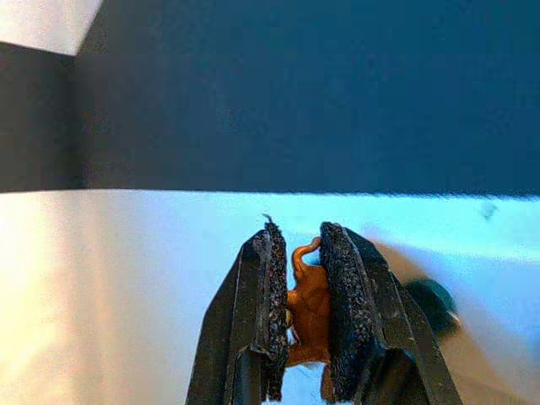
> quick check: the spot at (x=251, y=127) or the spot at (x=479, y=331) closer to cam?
spot at (x=479, y=331)
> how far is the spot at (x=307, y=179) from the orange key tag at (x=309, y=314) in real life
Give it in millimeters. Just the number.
63
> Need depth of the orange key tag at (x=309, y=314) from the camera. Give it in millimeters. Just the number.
92
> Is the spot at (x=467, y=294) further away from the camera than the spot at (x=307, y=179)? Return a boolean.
false
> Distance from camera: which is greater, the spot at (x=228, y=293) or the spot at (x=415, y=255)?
spot at (x=415, y=255)
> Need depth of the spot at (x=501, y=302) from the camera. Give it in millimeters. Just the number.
86
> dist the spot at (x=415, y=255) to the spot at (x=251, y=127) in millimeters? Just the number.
99
